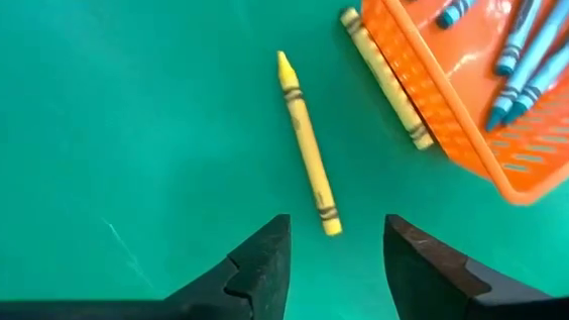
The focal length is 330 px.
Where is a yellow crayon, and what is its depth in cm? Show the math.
Location: (329, 215)
Edges: (280, 51), (334, 234)
Size in pixels = √((334 - 280)² + (234 - 51)²) = 191 px
True size ≈ 9.3 cm
Depth = focal length · true size / size in pixels = 330 · 9.3 / 191 = 16.1 cm
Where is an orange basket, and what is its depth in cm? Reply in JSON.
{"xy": [533, 152], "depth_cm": 13.7}
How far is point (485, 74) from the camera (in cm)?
17.0
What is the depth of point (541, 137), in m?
0.144
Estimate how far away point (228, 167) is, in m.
0.163
